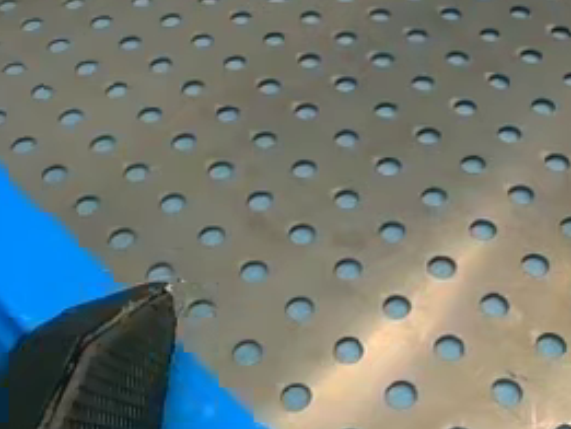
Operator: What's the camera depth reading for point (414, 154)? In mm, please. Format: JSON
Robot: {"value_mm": 219}
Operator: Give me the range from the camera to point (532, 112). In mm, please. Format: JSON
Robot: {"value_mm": 226}
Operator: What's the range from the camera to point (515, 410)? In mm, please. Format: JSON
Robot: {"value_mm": 170}
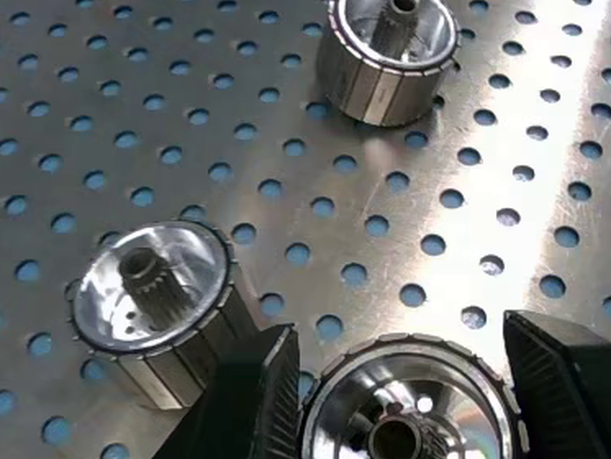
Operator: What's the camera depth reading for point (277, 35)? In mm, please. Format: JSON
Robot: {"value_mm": 205}
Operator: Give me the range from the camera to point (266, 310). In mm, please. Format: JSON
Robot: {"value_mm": 153}
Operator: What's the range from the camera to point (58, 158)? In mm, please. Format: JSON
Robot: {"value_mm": 183}
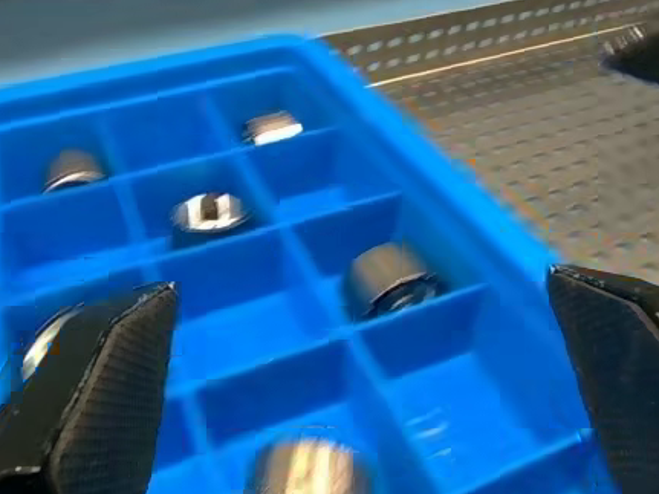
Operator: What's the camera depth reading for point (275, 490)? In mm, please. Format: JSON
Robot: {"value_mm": 165}
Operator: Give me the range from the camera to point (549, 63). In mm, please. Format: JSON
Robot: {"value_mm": 406}
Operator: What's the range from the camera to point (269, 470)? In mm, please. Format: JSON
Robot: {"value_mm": 170}
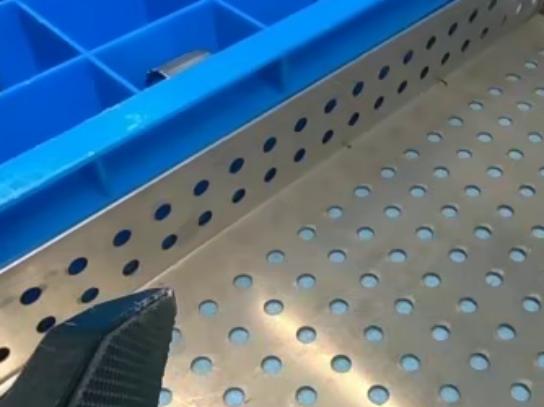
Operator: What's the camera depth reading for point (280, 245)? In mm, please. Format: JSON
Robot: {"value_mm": 246}
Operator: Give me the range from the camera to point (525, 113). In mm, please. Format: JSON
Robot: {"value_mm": 300}
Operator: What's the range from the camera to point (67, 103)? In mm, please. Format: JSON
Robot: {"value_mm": 254}
